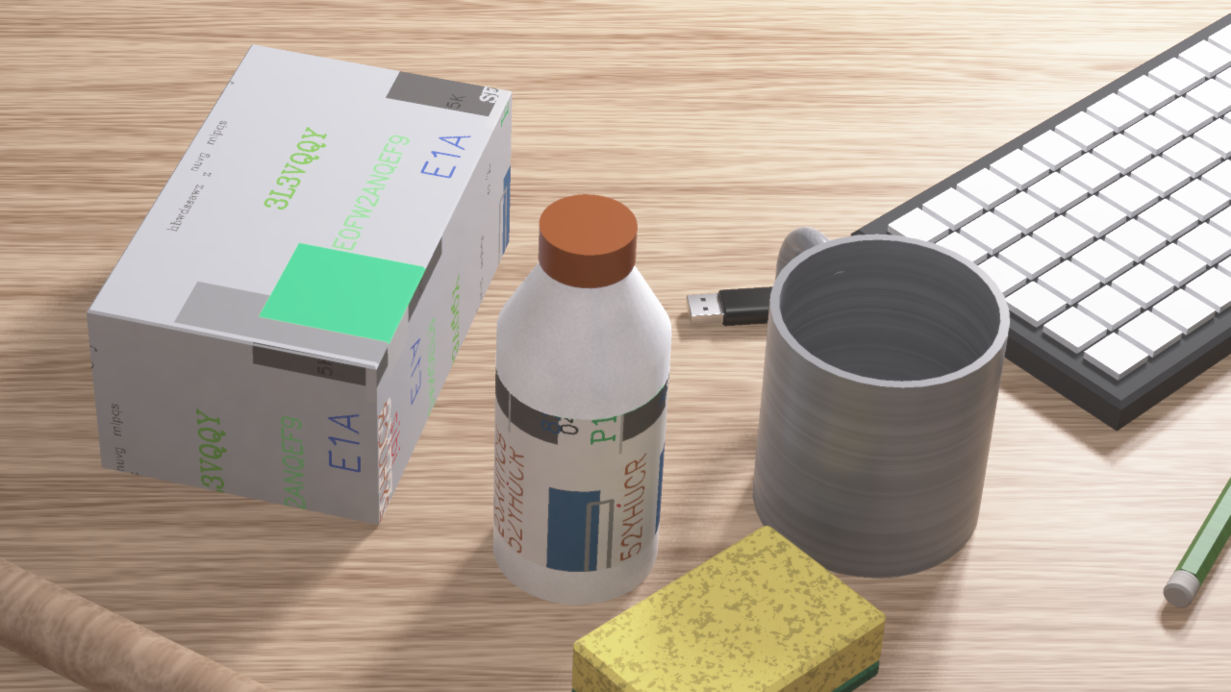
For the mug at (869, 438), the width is 76 millimeters.
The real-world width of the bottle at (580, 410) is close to 54 millimeters.
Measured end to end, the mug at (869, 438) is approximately 113 millimeters.
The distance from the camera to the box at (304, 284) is 991 millimeters.
